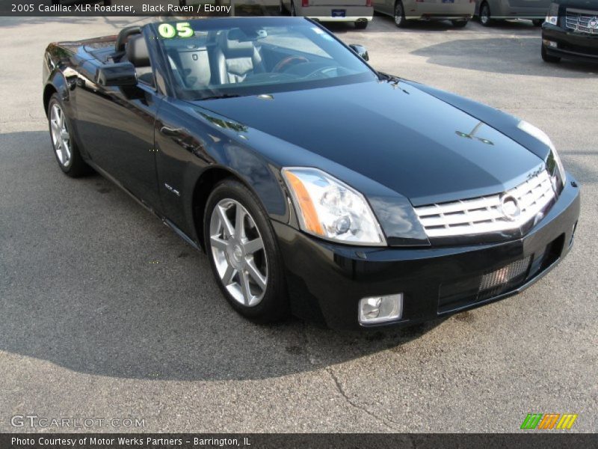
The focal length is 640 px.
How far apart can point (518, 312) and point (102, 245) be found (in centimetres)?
256

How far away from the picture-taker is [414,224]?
8.64 ft

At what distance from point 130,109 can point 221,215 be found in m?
1.15

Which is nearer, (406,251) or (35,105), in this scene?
(406,251)

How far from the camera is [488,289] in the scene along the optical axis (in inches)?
111

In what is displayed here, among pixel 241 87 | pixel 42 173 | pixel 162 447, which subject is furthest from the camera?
pixel 42 173

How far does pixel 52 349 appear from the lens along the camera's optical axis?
2.99m

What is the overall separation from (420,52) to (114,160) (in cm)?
942

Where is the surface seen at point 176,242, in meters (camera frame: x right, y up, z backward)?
(-0.79, -0.11, -4.17)

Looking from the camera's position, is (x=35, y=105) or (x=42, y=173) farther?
(x=35, y=105)

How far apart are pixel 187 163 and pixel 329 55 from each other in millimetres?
1554

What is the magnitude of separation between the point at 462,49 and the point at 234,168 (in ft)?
35.5

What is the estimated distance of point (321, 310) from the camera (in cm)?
274

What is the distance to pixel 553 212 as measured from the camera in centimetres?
304

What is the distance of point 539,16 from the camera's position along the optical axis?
50.0 ft

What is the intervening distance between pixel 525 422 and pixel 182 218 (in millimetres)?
2021

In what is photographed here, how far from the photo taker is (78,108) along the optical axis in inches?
187

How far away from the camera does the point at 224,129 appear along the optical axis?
3180 millimetres

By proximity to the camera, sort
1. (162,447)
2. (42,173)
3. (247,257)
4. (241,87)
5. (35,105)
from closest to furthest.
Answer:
1. (162,447)
2. (247,257)
3. (241,87)
4. (42,173)
5. (35,105)

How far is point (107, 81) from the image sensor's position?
147 inches

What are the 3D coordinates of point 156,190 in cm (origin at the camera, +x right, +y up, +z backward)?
(-83, 20, -375)

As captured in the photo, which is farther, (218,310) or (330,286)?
(218,310)

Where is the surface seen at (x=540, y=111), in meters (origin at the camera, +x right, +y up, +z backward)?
(2.90, 1.35, -7.70)
